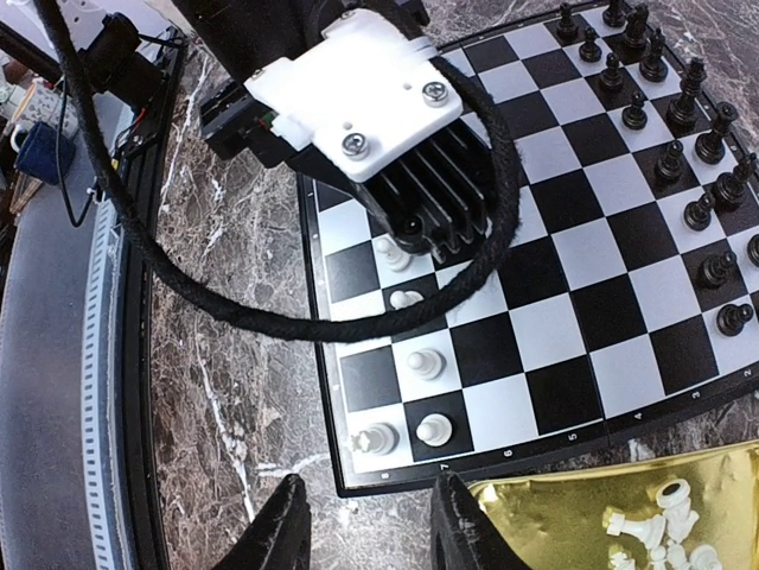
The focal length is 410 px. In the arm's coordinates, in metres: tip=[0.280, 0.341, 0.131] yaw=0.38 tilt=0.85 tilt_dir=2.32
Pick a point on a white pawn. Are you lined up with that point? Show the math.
White pawn: pixel (435, 428)
Spot straight below the gripper: (450, 456)
Error right in the image: about -0.006 m
Error up in the image: about 0.015 m
Image right, in the arm's axes = (cos(yaw), sin(yaw)) = (cos(0.38), sin(0.38)) = (0.929, 0.371)
Image up, in the arm's axes = (-sin(yaw), cos(yaw)) = (-0.371, 0.929)
Move = error right * image right + error up * image up = -0.006 * (0.929, 0.371) + 0.015 * (-0.371, 0.929) = (-0.011, 0.012) m
New position = tip + move = (0.280, 0.341) + (-0.011, 0.012) = (0.269, 0.353) m
Distance to move = sqrt((-0.011)^2 + 0.012^2) = 0.016 m
Lined up (within 0.02 m)? 0.016 < 0.02, so yes
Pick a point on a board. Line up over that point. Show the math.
Board: pixel (588, 344)
Spot straight below the gripper: (450, 456)
Error right in the image: about 0.070 m
Error up in the image: about 0.049 m
Image right, in the arm's axes = (cos(yaw), sin(yaw)) = (cos(0.38), sin(0.38)) = (0.929, 0.371)
Image up, in the arm's axes = (-sin(yaw), cos(yaw)) = (-0.371, 0.929)
Move = error right * image right + error up * image up = 0.070 * (0.929, 0.371) + 0.049 * (-0.371, 0.929) = (0.047, 0.071) m
New position = tip + move = (0.280, 0.341) + (0.047, 0.071) = (0.327, 0.412) m
Distance to move = sqrt(0.047^2 + 0.071^2) = 0.085 m
Lined up to begin with (within 0.02 m)? 0.085 >= 0.02, so no
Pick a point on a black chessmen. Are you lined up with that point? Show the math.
Black chessmen: pixel (709, 147)
Spot straight below the gripper: (450, 456)
Error right in the image: about 0.164 m
Error up in the image: about 0.141 m
Image right, in the arm's axes = (cos(yaw), sin(yaw)) = (cos(0.38), sin(0.38)) = (0.929, 0.371)
Image up, in the arm's axes = (-sin(yaw), cos(yaw)) = (-0.371, 0.929)
Move = error right * image right + error up * image up = 0.164 * (0.929, 0.371) + 0.141 * (-0.371, 0.929) = (0.100, 0.192) m
New position = tip + move = (0.280, 0.341) + (0.100, 0.192) = (0.380, 0.533) m
Distance to move = sqrt(0.100^2 + 0.192^2) = 0.216 m
Lined up (within 0.02 m)? 0.216 >= 0.02, so no
